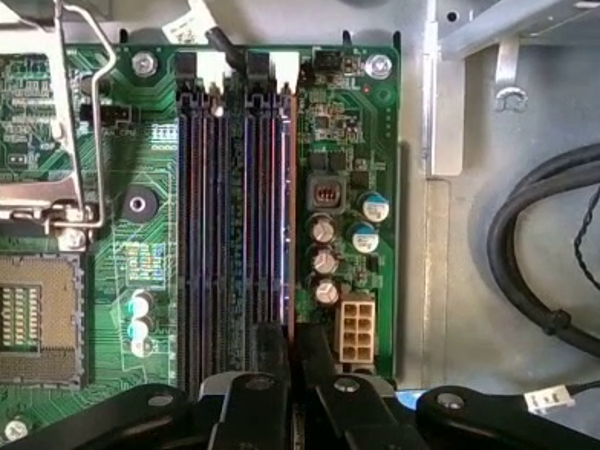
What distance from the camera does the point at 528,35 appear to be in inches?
7.08

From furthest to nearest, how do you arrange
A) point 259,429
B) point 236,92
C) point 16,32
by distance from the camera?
point 236,92 → point 16,32 → point 259,429

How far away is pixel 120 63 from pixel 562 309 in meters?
0.167

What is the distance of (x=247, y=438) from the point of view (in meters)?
0.098

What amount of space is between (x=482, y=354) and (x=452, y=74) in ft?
0.310

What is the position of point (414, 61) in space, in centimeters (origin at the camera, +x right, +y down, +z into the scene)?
(3.7, -5.3, 19.5)

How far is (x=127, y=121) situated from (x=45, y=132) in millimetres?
29

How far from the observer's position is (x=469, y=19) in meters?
0.191

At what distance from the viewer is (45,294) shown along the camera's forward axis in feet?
0.609

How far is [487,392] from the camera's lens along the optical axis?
21.0 centimetres

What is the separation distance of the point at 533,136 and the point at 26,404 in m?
0.187

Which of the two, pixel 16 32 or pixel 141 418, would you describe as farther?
pixel 16 32

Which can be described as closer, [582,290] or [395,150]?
[395,150]

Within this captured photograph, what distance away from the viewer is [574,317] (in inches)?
8.41

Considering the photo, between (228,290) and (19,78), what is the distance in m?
0.093

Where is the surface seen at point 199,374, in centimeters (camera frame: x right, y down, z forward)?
(-3.1, 4.5, 18.7)

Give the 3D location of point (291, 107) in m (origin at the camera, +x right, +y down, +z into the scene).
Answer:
(-0.003, -0.034, 0.172)

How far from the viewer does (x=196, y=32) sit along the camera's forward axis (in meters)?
0.185

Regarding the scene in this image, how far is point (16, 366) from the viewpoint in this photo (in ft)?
0.618

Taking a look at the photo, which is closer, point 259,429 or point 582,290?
point 259,429

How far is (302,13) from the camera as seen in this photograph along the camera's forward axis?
192 mm

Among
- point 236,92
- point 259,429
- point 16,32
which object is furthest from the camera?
point 236,92

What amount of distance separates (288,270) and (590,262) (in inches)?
4.21
